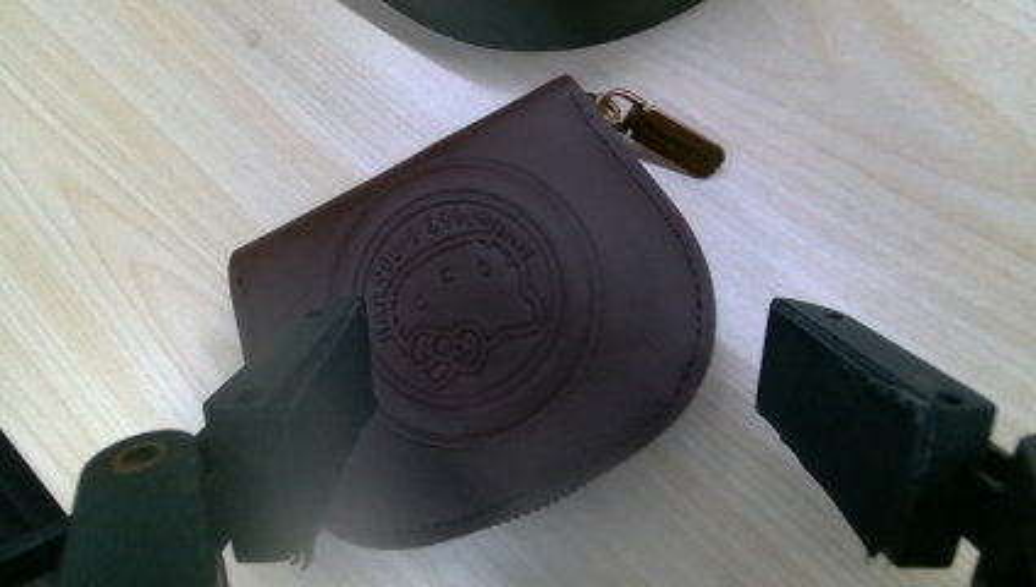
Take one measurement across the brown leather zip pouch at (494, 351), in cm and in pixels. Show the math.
Real span ≈ 8.3 cm
Edge pixels: (397, 167), (569, 491)
Apparent span = √((569 - 397)² + (491 - 167)²) = 367 px
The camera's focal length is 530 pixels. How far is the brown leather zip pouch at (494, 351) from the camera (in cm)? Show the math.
Depth = focal length · real span / apparent span = 530 · 8.3 / 367 = 12.0 cm
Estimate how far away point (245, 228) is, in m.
0.163
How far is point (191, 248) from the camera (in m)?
0.166
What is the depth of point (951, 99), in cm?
12.8
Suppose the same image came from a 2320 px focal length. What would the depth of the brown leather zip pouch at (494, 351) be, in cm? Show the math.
Depth = focal length · real span / apparent span = 2320 · 8.3 / 367 = 52.5 cm
